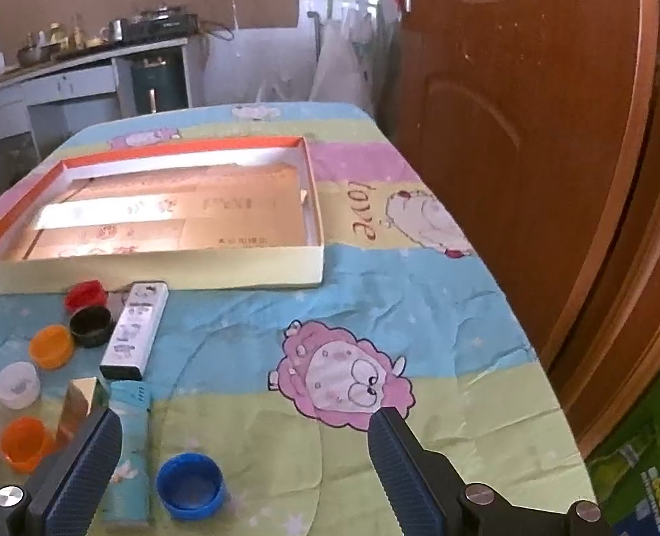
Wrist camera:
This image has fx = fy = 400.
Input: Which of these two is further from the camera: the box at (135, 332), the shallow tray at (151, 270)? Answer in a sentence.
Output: Out of the box at (135, 332) and the shallow tray at (151, 270), the one further from the camera is the shallow tray.
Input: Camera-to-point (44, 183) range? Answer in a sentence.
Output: The range from the camera to point (44, 183) is 14in.
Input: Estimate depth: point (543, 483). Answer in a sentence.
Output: The scene depth at point (543, 483) is 7in.
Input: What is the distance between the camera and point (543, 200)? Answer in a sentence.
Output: Along the camera's viewing axis, point (543, 200) is 22in out.
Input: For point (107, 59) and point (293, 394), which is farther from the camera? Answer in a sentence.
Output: Checking point (107, 59) against point (293, 394), the farther from the camera turns out to be point (107, 59).
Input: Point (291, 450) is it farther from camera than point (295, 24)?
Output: No.
